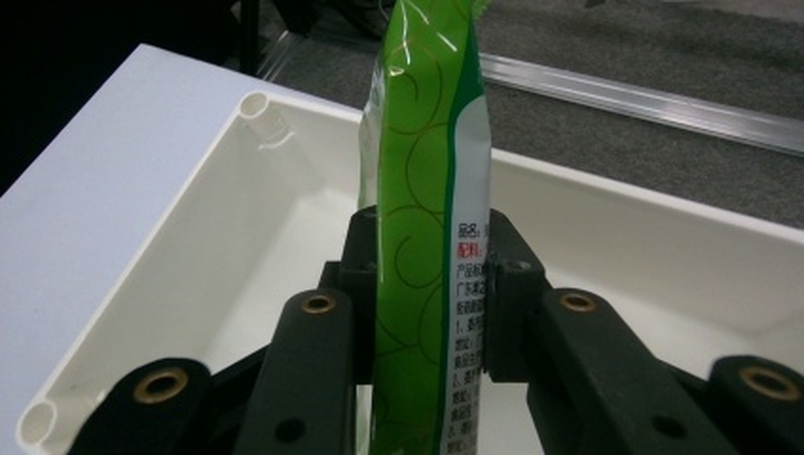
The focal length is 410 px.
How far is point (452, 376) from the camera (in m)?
0.080
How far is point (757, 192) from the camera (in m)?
0.866
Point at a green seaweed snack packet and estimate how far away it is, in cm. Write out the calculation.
Pixel: (425, 137)
Edges: (378, 227), (486, 227)
Size in pixels = 486 - 378 = 108 px
True size ≈ 2.0 cm
Distance from the camera = focal length × true size / size in pixels = 410 × 2.0 / 108 = 7.6 cm
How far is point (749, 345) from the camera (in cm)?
19.1
